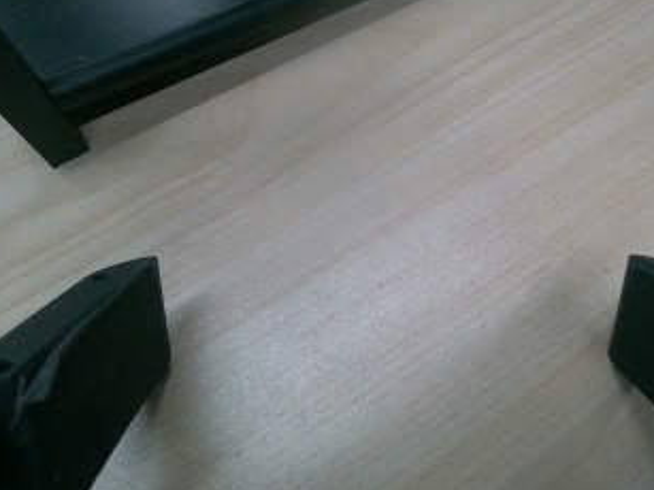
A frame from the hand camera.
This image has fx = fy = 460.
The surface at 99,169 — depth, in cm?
I'd say 12.2 cm.
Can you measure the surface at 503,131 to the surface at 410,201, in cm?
About 3.5 cm apart.
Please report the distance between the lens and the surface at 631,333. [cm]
About 7.9 cm.
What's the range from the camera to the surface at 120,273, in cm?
7.7 cm.
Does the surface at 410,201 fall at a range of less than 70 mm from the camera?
no
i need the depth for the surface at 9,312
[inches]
Approximately 4.2 in.
